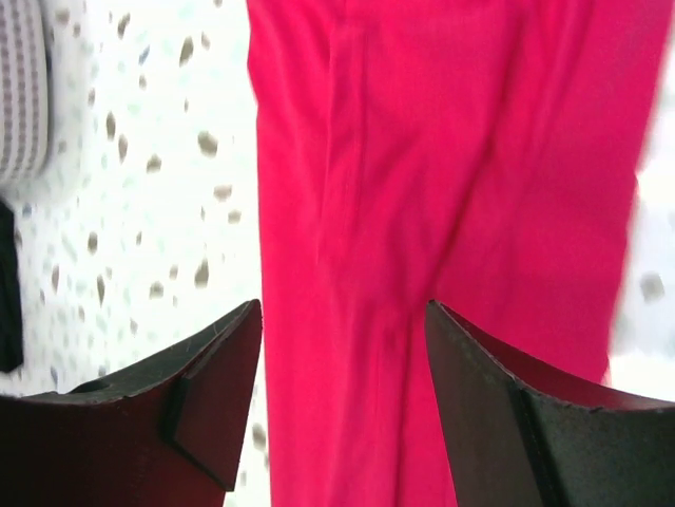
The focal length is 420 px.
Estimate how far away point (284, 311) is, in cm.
29.8
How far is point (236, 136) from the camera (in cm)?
29.8
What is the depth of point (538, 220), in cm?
21.7
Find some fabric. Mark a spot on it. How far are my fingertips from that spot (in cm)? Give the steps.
Where the fingertips would meet: pixel (342, 310), depth ~ 14.9 cm
Fabric: pixel (444, 142), depth ~ 22.9 cm
Forward = object depth - fingertip depth = 22.9 - 14.9 = 8.0 cm
Right of the fingertips ~ 5.6 cm
Down from the fingertips ~ -8.3 cm
Total distance = sqrt(forward**2 + right**2 + down**2) = sqrt(8.0**2 + 5.6**2 + (-8.3)**2) = 12.8 cm
